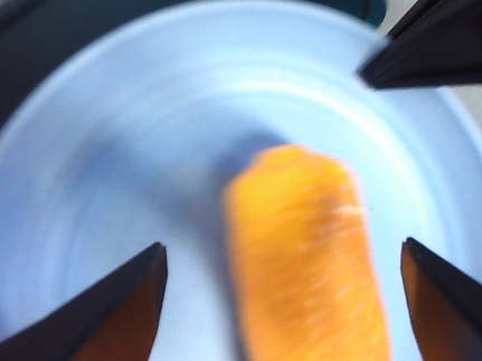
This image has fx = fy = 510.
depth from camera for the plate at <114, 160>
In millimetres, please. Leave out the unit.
214
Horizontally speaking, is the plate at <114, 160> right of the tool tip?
nope
